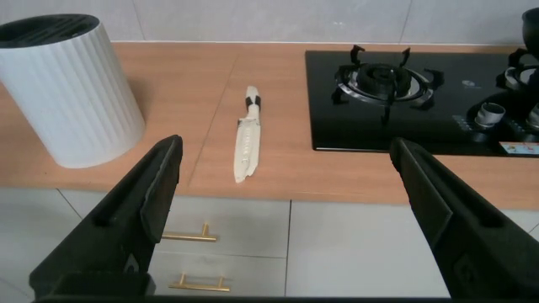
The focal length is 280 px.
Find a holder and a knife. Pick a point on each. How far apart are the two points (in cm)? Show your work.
Holder: at (69, 91), depth ≈ 37.4 cm
Knife: at (247, 145), depth ≈ 46.3 cm
Offset in the image plane ≈ 24.7 cm
Depth offset = 46.3 − 37.4 = 8.9 cm
Straight-line distance = √(offset in the image plane² + depth offset²) = √(24.7² + 8.9²) = 26.3 cm
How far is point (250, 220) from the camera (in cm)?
48.3
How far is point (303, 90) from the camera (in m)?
0.60
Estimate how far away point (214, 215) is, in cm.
47.7
